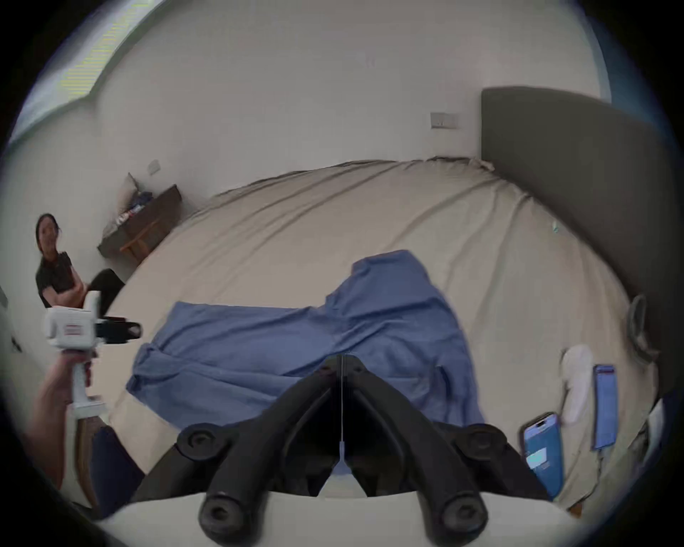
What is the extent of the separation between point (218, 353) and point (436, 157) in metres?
1.383

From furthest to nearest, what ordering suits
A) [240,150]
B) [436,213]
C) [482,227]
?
[240,150] > [436,213] > [482,227]

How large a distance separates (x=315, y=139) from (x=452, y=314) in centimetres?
117.3

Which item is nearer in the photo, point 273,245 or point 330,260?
point 330,260

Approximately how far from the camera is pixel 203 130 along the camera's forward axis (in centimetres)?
92.1

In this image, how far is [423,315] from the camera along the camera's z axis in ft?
1.037

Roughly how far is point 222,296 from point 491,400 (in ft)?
1.873

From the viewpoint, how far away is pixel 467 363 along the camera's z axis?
24.1 centimetres

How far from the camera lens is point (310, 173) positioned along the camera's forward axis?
1084mm

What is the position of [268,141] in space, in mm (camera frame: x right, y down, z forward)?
(-453, -817, 1024)

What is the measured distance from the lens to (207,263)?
0.571m

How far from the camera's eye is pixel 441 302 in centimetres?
32.0

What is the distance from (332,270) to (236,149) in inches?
47.74

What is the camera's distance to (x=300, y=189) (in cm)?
88.6

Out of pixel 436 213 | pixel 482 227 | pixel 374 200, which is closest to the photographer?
pixel 482 227

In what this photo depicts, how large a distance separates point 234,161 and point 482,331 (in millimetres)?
1526

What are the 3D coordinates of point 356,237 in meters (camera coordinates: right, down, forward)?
(0.037, -0.094, 0.516)

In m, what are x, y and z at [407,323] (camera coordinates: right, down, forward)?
(0.106, 0.080, 0.312)

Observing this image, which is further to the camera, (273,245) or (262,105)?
(262,105)

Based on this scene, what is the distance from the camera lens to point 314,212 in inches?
26.32

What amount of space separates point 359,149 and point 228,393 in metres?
1.256

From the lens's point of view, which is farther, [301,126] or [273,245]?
[301,126]

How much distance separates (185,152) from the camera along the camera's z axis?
3.328ft
